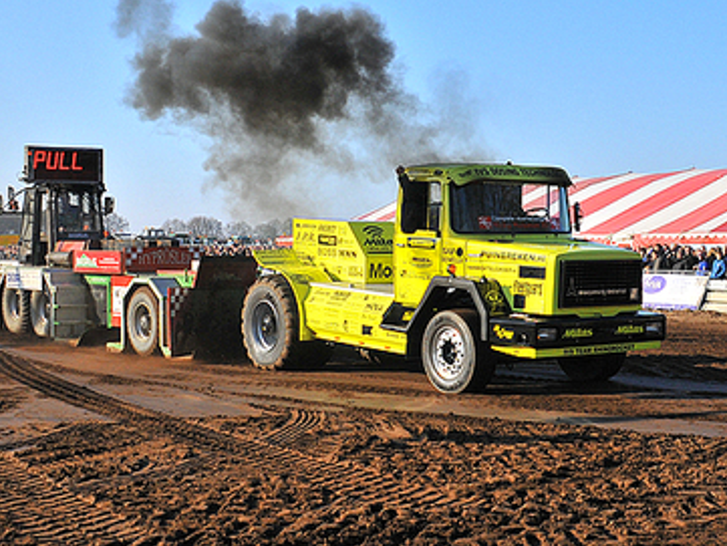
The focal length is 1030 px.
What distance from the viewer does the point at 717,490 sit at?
6681 mm

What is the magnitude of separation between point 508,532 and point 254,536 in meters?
1.40

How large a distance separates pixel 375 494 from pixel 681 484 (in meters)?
2.06

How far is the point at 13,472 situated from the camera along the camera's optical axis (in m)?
7.52

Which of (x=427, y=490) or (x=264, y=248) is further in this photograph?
(x=264, y=248)

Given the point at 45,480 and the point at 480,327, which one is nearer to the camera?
the point at 45,480

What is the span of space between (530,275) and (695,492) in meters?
4.53

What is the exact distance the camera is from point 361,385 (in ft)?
40.6

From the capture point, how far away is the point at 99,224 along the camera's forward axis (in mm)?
20538

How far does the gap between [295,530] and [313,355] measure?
801cm

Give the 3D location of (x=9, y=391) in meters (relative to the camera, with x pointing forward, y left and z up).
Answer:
(11.97, 4.01, -1.34)

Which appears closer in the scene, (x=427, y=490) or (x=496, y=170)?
(x=427, y=490)

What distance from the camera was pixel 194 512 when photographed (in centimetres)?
627

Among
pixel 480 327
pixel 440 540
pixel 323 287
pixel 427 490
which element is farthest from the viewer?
pixel 323 287

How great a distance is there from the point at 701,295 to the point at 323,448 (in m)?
18.2

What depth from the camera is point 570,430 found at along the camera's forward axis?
29.8ft

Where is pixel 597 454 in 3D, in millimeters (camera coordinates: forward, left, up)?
(7918, -1804, -1398)

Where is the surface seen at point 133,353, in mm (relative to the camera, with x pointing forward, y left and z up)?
(16246, 3548, -1243)

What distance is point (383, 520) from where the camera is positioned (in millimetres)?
6057

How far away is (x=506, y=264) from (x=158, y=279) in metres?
6.38

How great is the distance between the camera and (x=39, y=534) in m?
5.84

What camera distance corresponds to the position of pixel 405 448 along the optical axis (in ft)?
26.9

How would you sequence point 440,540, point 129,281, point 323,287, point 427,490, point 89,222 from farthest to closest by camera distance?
1. point 89,222
2. point 129,281
3. point 323,287
4. point 427,490
5. point 440,540
